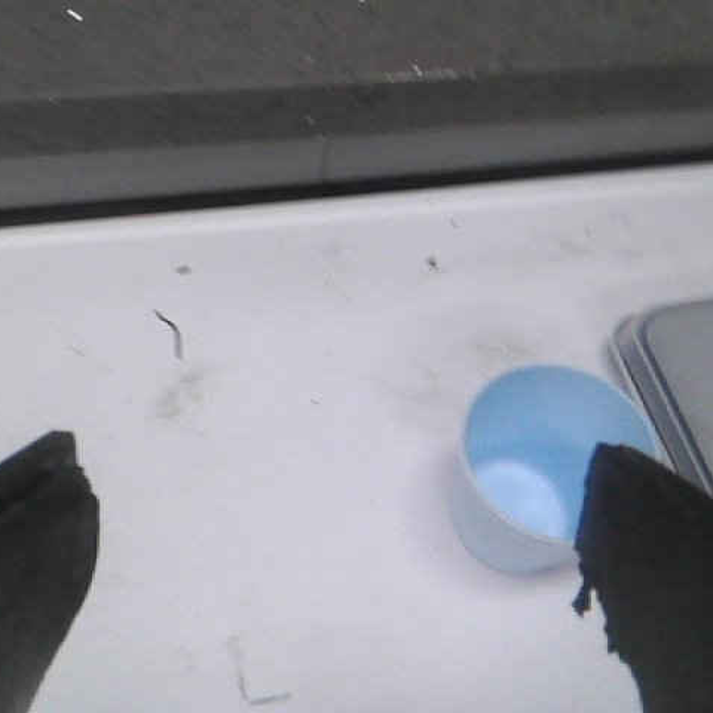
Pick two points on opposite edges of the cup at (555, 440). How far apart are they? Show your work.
Physical span ≈ 9.9 cm
Opposite edges: (468, 548), (604, 380)
Span in pixels = √((604 − 468)² + (548 − 380)²) = 216 px
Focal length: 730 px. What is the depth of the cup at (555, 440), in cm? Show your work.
Distance = focal length × physical span ÷ span in pixels = 730 × 9.9 ÷ 216 = 33.5 cm
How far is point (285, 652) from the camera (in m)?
0.314
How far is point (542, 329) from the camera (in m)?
0.414
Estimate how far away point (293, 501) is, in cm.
35.2
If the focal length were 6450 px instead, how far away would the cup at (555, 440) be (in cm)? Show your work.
Distance = focal length × physical span ÷ span in pixels = 6450 × 9.9 ÷ 216 = 295.6 cm
